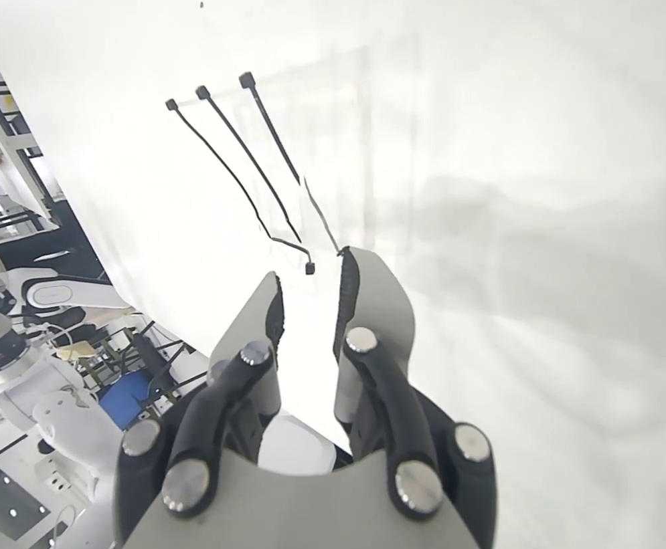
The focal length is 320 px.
What distance separates the spot at column 588, row 250 from the camera?
(a) 11.3cm (b) 20.1cm
-> a
Tell me how far into the scene the spot at column 476, row 78 sits, measured from the camera.
(a) 22.5cm (b) 10.9cm
-> b
Distance from camera: which is greater, the spot at column 568, row 79 or the spot at column 543, row 375?
(a) the spot at column 543, row 375 (b) the spot at column 568, row 79
-> a
Which of the spot at column 470, row 390 and the spot at column 128, row 89 is at the front, depth-wise?
(a) the spot at column 470, row 390 (b) the spot at column 128, row 89
-> a
Between the spot at column 588, row 250 and the spot at column 609, row 206, how far is it?
-> 1.6cm.
I want to know how far the spot at column 609, row 206 is from the camera.
(a) 5.4cm (b) 10.5cm (c) 20.2cm
-> b
